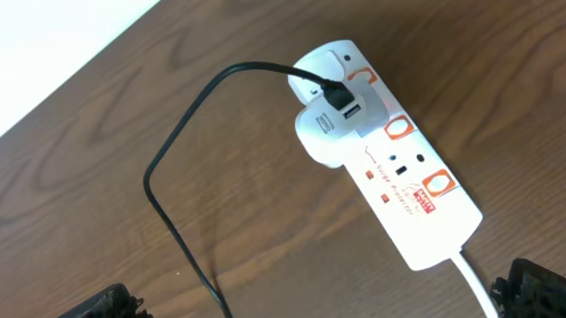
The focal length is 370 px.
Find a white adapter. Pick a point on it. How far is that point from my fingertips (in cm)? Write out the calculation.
Where the fingertips would meet: at (305, 305), depth ~ 9.5 cm
White adapter: at (363, 137), depth ~ 27.2 cm
Forward = object depth - fingertip depth = 27.2 - 9.5 = 17.7 cm
Right of the fingertips ~ 4.2 cm
Down from the fingertips ~ -5.8 cm
Total distance = sqrt(forward**2 + right**2 + down**2) = sqrt(17.7**2 + 4.2**2 + (-5.8)**2) = 19.1 cm
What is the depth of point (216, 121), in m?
0.38
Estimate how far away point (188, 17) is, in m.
0.42
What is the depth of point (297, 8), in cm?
37.3
